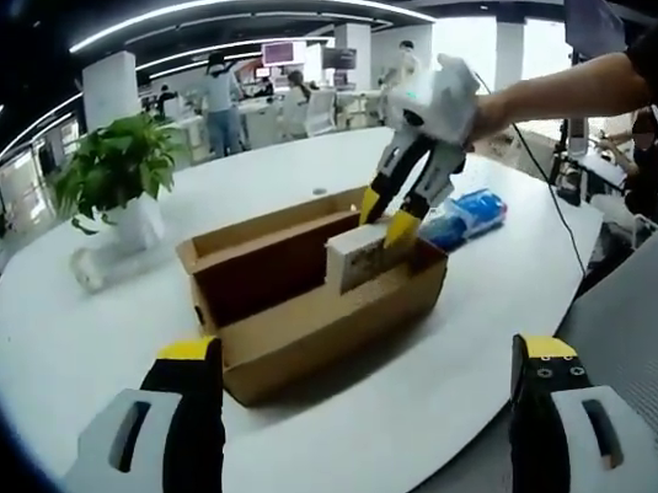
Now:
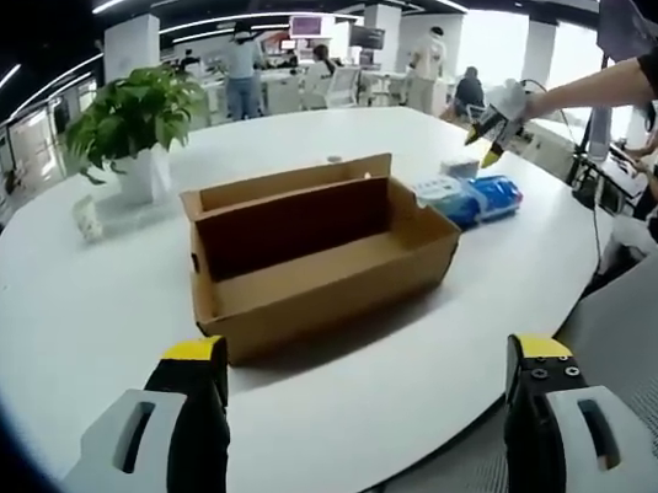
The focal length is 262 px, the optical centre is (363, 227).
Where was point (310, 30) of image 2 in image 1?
[283, 56]
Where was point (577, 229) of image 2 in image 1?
[564, 230]
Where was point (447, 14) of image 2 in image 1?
[415, 25]
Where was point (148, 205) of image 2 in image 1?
[142, 253]
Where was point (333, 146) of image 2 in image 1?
[317, 178]
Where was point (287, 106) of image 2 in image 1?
[267, 136]
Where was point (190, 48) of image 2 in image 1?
[166, 83]
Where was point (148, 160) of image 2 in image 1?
[137, 209]
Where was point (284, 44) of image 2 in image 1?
[259, 72]
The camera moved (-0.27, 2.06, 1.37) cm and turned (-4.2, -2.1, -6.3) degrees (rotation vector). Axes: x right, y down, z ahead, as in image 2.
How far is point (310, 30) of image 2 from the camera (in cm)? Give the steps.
In image 1: (283, 56)
Lens distortion: too large to triangulate
Depth ≈ 261.0 cm
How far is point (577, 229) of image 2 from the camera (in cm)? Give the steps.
In image 1: (564, 230)
Lens distortion: too large to triangulate
Depth ≈ 48.4 cm
